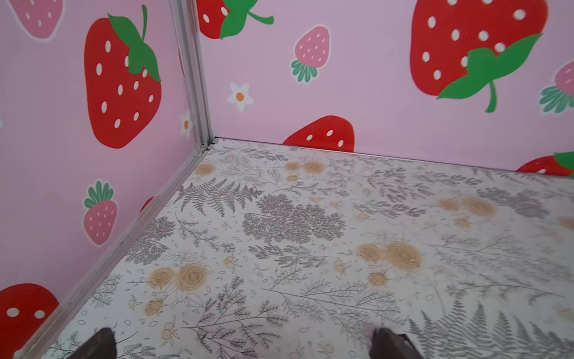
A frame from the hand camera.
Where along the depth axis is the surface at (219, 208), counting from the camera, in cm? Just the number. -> 43.1
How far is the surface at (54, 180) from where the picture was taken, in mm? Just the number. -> 297
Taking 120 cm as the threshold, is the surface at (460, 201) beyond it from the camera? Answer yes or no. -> no
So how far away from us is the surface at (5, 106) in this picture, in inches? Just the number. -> 9.4
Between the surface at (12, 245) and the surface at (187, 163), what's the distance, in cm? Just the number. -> 38.4
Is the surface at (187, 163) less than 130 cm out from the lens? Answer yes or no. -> yes
